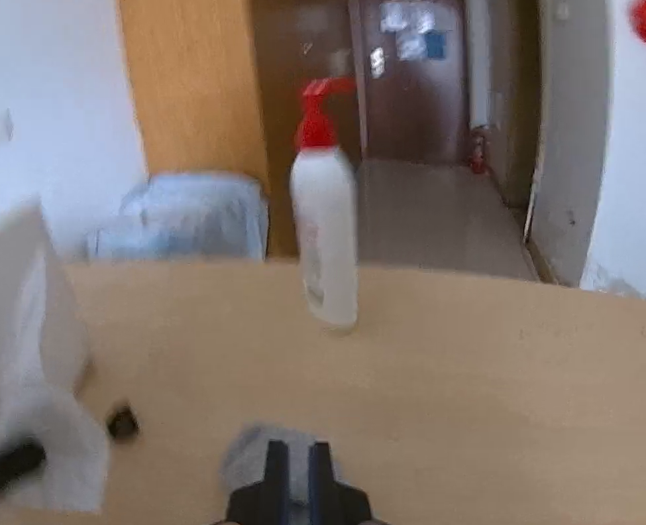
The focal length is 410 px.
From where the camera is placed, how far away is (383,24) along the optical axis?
3.312 meters

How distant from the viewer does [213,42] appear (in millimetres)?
1396

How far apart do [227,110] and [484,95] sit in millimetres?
2830

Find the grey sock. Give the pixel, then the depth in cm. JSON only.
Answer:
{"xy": [254, 451], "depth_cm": 22.8}

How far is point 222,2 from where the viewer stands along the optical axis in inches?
51.42

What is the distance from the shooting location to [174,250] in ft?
4.142

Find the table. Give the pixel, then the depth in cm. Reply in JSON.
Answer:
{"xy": [529, 428], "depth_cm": 23.7}

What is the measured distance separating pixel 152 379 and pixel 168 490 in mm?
115

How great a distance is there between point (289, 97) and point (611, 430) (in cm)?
187.5

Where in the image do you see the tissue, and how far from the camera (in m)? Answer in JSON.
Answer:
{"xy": [58, 448], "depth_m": 0.134}

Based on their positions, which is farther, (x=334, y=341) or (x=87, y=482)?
(x=334, y=341)

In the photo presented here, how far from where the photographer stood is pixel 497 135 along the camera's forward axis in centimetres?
300.5

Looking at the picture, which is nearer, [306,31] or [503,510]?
[503,510]

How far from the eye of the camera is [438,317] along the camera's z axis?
35.7 centimetres

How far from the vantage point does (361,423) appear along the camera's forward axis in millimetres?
255

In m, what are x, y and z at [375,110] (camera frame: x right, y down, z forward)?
(0.510, -1.490, 3.729)

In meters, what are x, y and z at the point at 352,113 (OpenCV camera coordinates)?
(0.264, -1.294, 3.338)

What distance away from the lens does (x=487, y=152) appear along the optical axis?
3.463 metres

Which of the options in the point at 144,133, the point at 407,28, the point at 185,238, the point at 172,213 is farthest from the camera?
the point at 407,28

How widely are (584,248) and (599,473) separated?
142.5 cm
